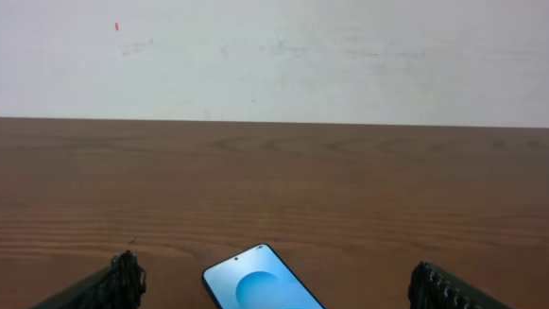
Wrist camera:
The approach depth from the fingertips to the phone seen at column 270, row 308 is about 4.4 inches.
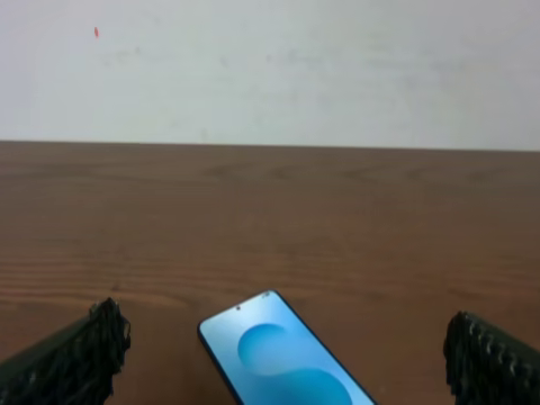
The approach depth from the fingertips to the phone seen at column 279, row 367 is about 4.4 inches.
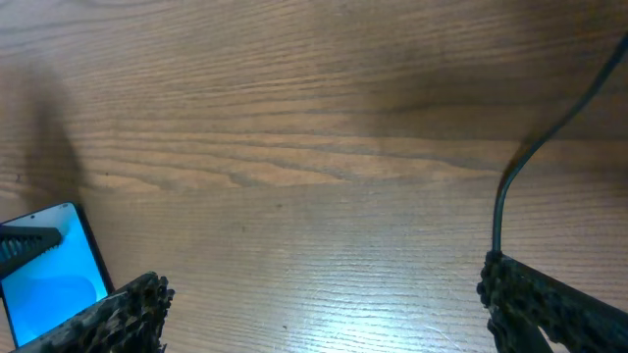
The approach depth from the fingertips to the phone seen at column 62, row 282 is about 6.0 inches.
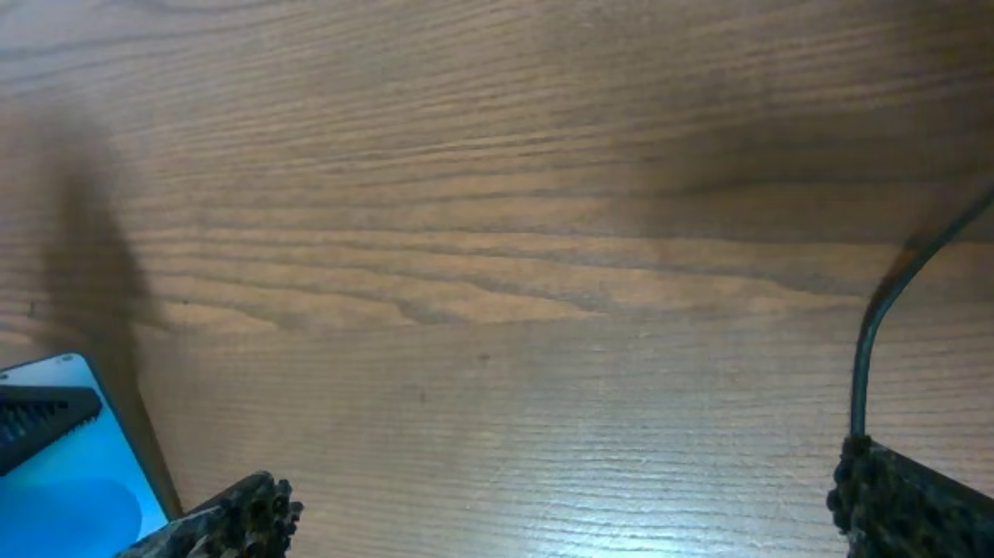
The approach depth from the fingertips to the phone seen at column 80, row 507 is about 5.7 inches.
